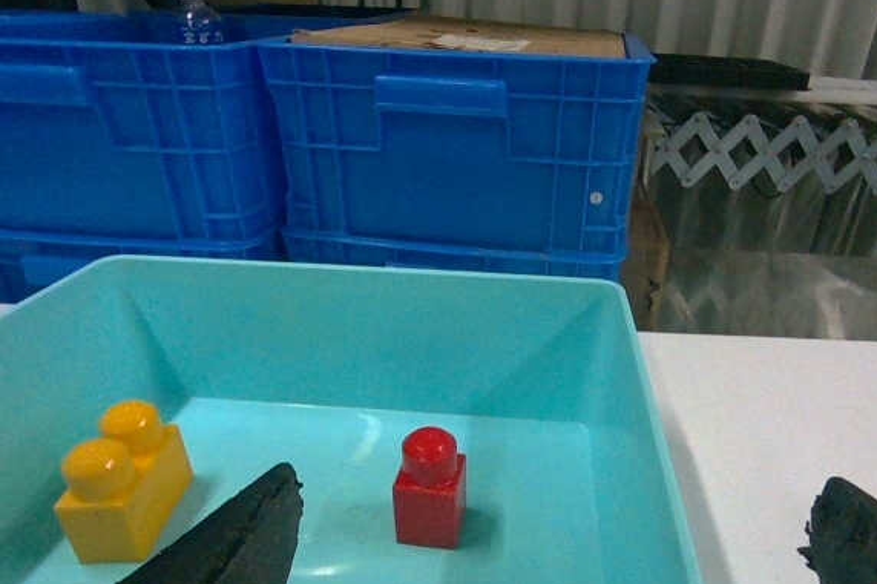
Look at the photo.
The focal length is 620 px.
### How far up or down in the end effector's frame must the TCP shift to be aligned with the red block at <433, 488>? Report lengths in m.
The up/down offset of the red block at <433, 488> from the tool axis, in the tool frame, is 0.129 meters down.

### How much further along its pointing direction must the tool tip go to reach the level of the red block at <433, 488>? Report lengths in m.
Still 0.140 meters.

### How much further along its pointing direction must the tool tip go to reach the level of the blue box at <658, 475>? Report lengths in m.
Still 0.092 meters.

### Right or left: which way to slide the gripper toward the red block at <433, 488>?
For the red block at <433, 488>, it's left.

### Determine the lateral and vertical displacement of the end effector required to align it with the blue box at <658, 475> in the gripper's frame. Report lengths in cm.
The alignment correction needed for the blue box at <658, 475> in the tool frame is 4.5 centimeters right and 7.8 centimeters down.

